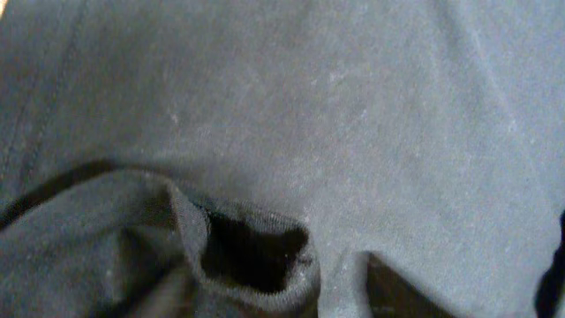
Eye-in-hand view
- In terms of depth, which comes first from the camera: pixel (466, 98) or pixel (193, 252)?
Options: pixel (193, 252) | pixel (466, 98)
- pixel (193, 252)
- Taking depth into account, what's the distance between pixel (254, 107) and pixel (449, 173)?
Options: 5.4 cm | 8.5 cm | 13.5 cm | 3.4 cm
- 13.5 cm
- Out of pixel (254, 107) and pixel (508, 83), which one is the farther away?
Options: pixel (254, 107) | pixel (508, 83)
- pixel (508, 83)
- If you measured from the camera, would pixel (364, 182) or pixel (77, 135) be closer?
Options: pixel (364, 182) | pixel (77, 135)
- pixel (77, 135)
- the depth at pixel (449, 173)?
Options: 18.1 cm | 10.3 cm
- 18.1 cm
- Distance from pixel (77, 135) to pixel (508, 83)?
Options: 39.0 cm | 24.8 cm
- 24.8 cm
